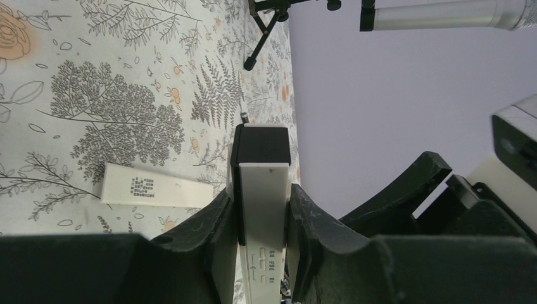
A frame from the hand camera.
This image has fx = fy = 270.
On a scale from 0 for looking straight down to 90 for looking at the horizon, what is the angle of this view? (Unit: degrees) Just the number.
71
